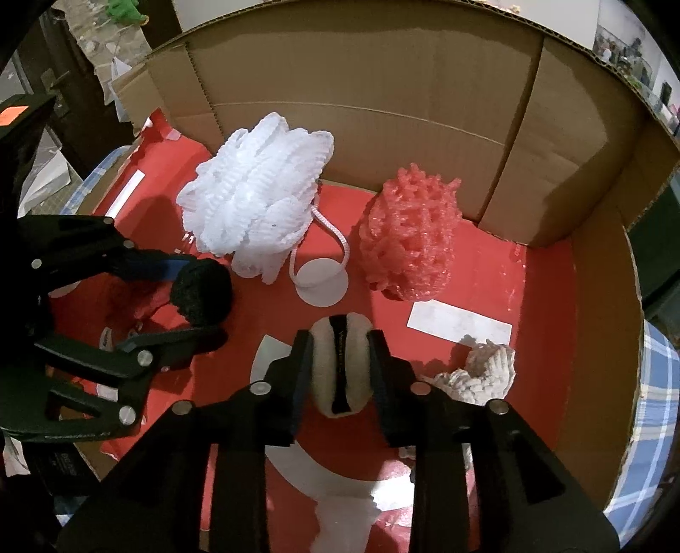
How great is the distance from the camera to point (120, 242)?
11.3 cm

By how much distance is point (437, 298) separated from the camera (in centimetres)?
14.7

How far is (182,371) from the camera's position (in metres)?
0.14

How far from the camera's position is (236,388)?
0.13 m

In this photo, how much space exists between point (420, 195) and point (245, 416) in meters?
0.12

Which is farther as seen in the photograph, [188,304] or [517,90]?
[188,304]

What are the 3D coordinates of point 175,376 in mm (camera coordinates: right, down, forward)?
(-102, 67, 133)

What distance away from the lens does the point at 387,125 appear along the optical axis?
0.433 feet

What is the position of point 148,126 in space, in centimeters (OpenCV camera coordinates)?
(-16.8, -12.8, 16.1)

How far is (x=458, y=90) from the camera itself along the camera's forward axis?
95 mm

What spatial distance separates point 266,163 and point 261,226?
0.03 meters

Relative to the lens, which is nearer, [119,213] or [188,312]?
[188,312]

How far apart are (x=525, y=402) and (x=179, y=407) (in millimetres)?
162

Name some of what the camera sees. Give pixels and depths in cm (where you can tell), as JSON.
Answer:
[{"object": "red printed floor", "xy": [548, 277], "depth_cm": 13.2}, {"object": "coral-red mesh puff", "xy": [408, 238]}, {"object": "white round sticker", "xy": [324, 285], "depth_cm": 15.6}, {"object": "dark band", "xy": [340, 366]}]

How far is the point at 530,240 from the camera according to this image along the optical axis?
14.6 centimetres

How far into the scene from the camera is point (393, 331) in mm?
142

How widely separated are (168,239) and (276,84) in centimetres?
14.9

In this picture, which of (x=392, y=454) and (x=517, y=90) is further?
(x=392, y=454)
